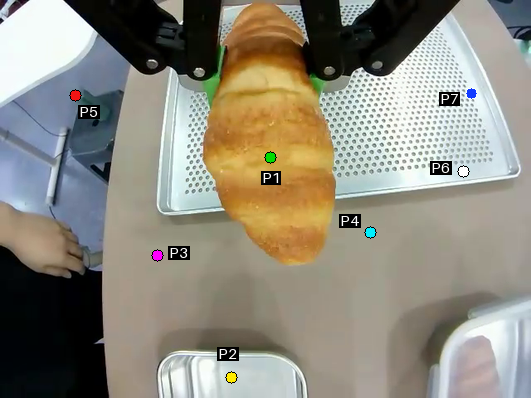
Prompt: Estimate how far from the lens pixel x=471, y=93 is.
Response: 288 millimeters

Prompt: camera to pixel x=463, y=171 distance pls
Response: 266 millimeters

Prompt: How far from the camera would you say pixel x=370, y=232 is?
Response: 272 millimeters

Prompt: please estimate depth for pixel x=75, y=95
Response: 849 millimeters

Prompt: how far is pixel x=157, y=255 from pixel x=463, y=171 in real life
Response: 341 millimeters

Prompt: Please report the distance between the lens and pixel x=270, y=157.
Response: 100 millimeters

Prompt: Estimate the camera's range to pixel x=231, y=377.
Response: 255 millimeters

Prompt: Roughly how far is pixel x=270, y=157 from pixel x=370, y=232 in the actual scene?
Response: 204 millimeters

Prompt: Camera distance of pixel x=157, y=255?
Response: 306 millimeters

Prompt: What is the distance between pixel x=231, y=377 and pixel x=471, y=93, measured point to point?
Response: 415 millimeters

